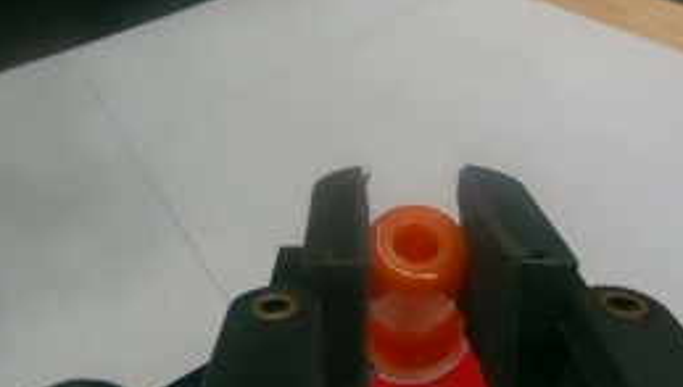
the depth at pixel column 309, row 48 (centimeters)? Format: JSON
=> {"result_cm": 39.7}
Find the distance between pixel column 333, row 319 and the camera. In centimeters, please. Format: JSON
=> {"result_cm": 7.6}
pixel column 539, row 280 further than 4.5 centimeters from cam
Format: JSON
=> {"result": true}
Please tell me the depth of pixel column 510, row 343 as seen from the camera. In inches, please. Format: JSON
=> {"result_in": 3.0}
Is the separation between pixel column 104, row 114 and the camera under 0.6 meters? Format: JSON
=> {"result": true}
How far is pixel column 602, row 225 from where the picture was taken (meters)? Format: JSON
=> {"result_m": 0.242}
